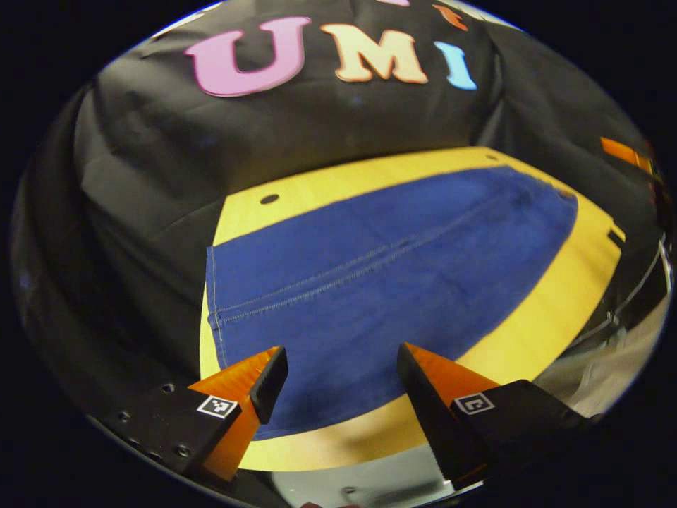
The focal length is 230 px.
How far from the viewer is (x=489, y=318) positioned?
0.680ft

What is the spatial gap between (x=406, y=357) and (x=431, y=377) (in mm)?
31

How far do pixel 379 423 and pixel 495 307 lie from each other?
19.6 centimetres

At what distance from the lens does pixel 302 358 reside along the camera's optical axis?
0.21 meters

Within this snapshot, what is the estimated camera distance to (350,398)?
17.2 centimetres

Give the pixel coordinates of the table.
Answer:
(545, 310)

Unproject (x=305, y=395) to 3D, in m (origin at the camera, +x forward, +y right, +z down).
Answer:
(0.179, -0.032, 0.157)

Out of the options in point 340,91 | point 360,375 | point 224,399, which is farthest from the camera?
point 340,91

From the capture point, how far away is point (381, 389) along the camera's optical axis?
6.89 inches

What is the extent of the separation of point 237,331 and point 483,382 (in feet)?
0.88

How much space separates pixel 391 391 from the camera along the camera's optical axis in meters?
0.17

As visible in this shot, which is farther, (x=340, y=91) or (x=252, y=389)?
(x=340, y=91)

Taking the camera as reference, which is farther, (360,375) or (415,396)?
(360,375)

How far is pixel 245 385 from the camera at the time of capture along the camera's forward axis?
83mm

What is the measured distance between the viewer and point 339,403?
16.9 centimetres

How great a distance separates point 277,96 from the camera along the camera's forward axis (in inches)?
17.17

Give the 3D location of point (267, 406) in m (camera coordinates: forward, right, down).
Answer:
(0.086, -0.037, 0.088)

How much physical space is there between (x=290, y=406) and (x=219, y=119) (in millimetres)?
684
